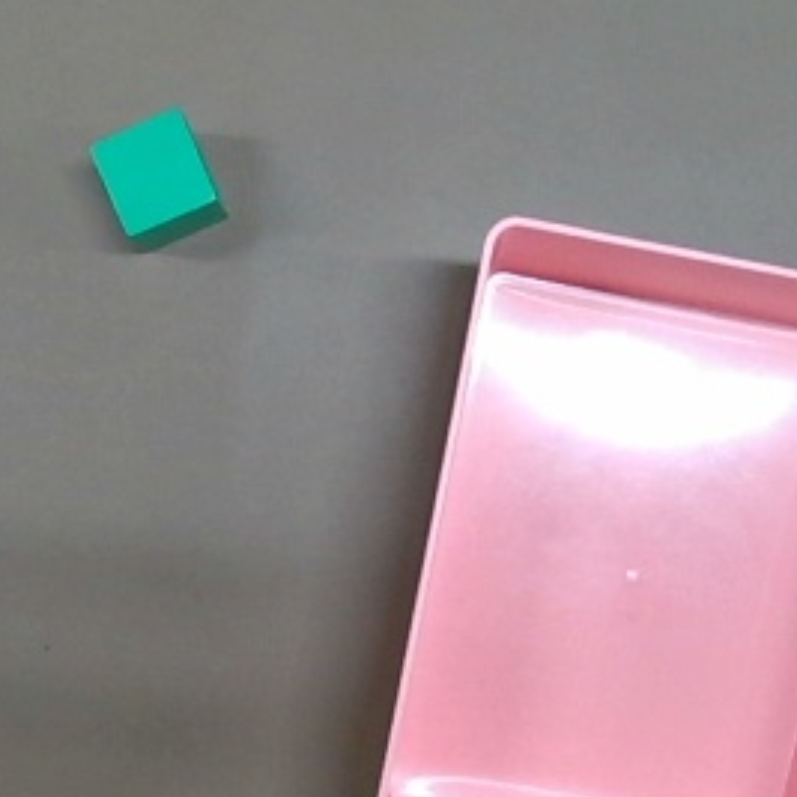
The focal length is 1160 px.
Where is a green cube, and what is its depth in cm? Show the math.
Pixel: (156, 177)
Edges: (134, 127), (183, 237)
Apparent span = √((183 - 134)² + (237 - 127)²) = 120 px
Real span ≈ 5.7 cm
Depth = focal length × real span / apparent span = 1160 × 5.7 / 120 = 55.1 cm
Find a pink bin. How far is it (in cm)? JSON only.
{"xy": [714, 455], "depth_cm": 62.3}
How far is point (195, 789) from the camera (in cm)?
66.0
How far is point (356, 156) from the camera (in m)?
0.610
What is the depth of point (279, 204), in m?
0.614
